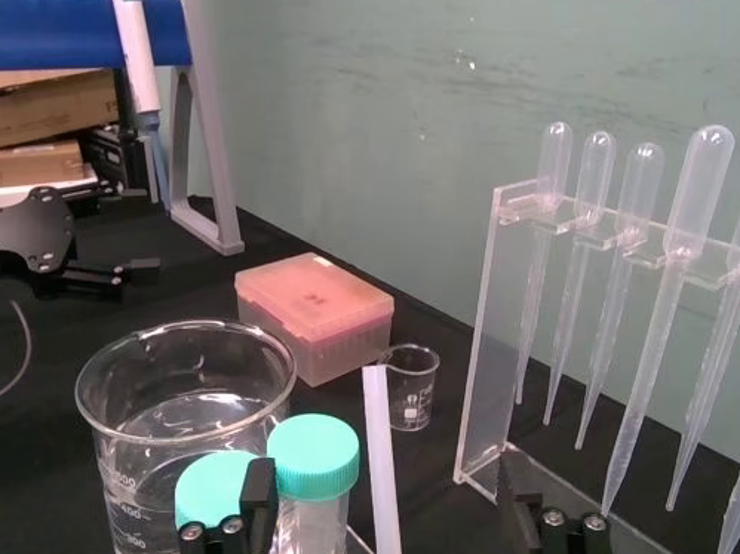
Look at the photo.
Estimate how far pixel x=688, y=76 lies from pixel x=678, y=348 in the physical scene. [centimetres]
29.3
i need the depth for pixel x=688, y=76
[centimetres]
58.9
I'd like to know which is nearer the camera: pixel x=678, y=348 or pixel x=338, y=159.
pixel x=678, y=348
